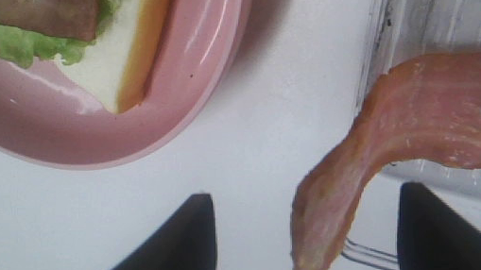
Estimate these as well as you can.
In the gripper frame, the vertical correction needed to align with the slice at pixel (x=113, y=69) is 12mm up.
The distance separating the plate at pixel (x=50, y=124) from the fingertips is 171mm.
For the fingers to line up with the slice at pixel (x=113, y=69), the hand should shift 77mm to the left.
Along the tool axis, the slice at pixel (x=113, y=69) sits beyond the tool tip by 95mm.
